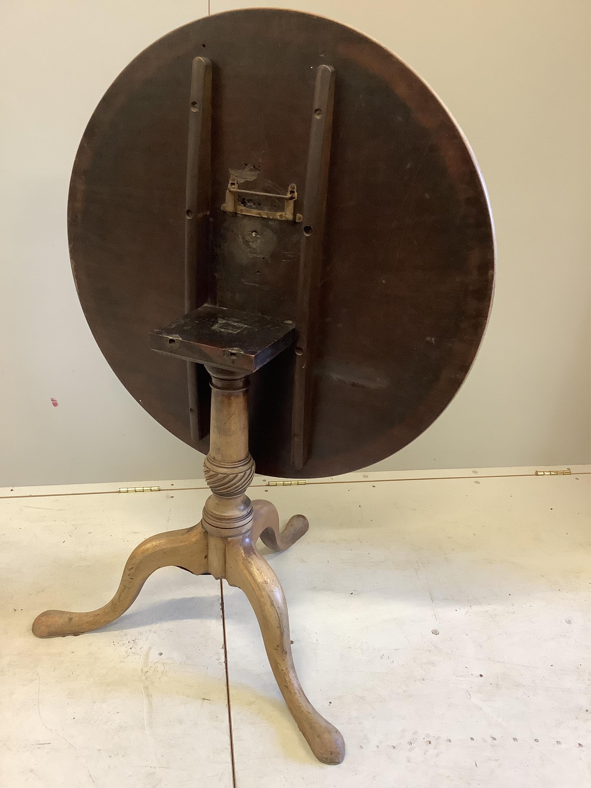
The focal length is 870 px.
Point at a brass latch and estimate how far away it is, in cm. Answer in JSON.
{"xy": [254, 203], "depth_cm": 139.3}
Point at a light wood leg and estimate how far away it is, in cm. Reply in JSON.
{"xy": [279, 644], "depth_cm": 154.9}
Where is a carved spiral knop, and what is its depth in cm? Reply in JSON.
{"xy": [228, 477], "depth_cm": 152.5}
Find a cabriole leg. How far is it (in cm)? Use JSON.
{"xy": [132, 581], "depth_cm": 164.8}
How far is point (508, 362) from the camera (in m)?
2.161
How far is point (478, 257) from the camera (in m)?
1.304
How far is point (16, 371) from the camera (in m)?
2.041
